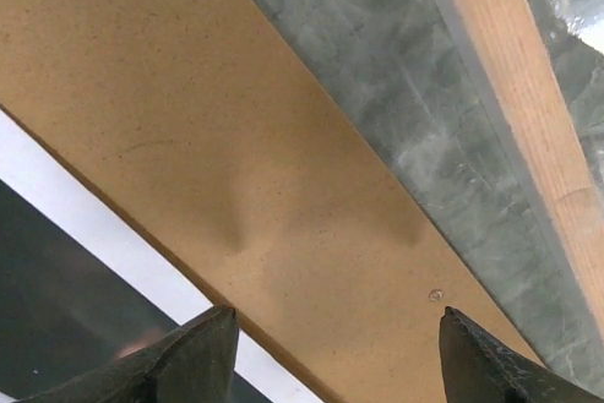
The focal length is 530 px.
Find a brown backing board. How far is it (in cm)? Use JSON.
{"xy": [126, 50], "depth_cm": 13.3}
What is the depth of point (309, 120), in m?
0.149
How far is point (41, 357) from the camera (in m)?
0.177
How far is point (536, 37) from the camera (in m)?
0.147
